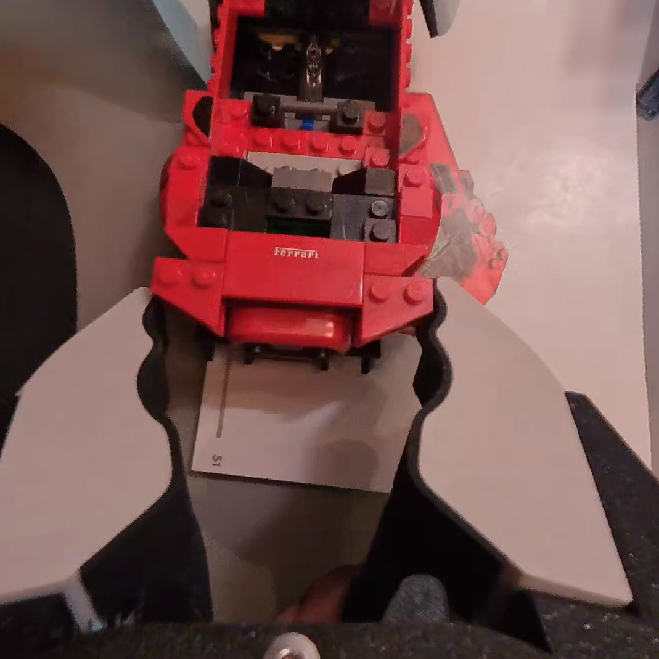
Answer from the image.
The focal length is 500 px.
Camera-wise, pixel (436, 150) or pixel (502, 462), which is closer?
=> pixel (502, 462)
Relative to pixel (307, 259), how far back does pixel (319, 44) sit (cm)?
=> about 4.1 centimeters
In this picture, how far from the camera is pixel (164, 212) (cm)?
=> about 12.9 centimeters
